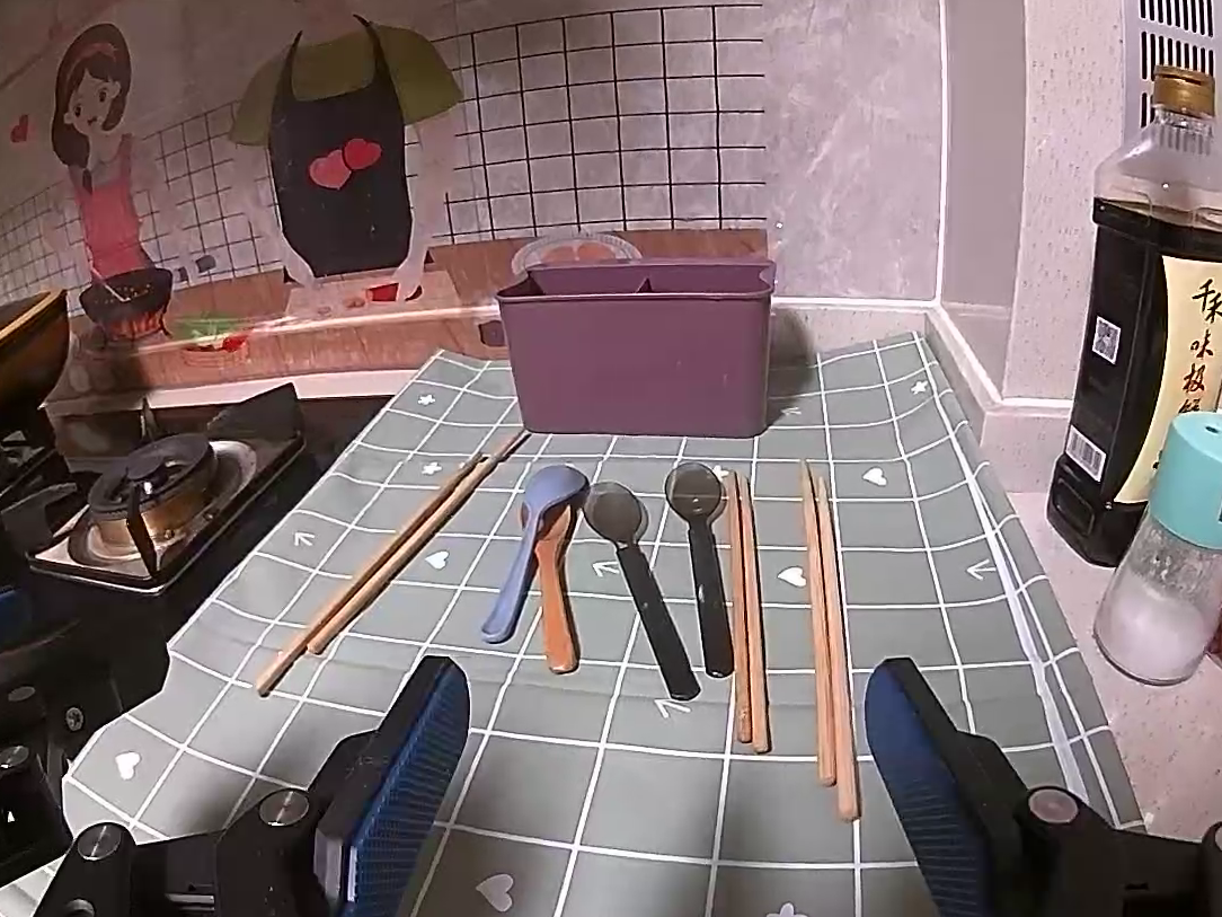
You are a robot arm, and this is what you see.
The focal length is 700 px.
Tell me the width of the purple holder at (634, 362) in the real world.

approx. 180 mm

Please report the distance between the lens and the purple holder at (634, 362).

approx. 459 mm

